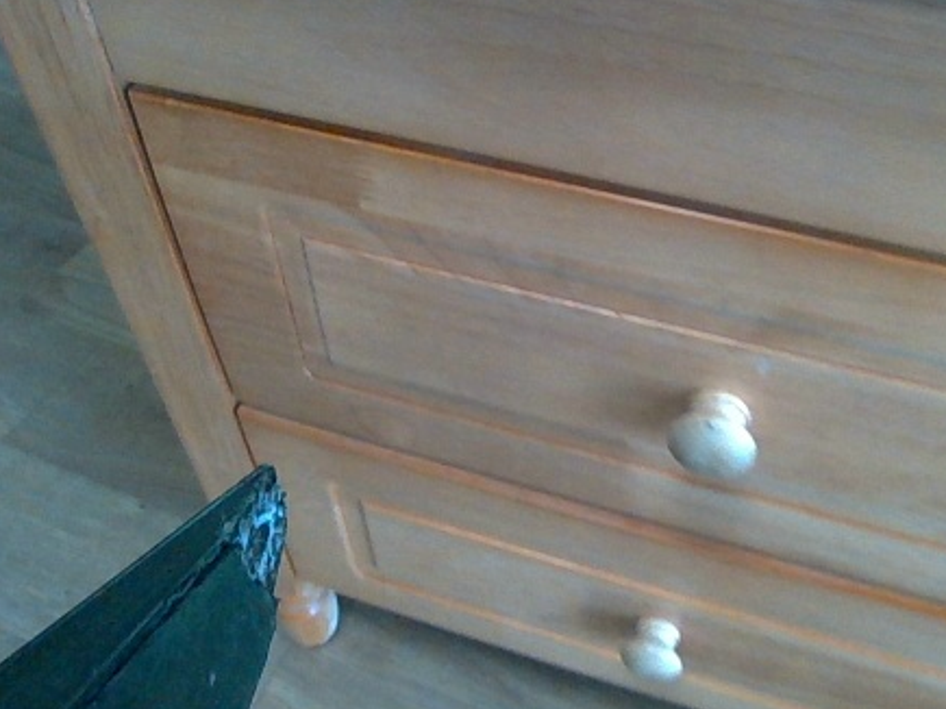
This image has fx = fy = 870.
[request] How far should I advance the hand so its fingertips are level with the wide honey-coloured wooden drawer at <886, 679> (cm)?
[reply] Approx. 14.5 cm
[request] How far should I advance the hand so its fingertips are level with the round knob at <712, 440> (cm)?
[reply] Approx. 11.5 cm
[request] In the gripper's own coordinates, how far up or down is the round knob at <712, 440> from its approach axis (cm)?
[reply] 8.8 cm down
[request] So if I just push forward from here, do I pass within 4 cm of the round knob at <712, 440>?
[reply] No
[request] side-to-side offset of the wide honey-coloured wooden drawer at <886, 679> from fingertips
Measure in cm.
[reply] 12.4 cm to the right
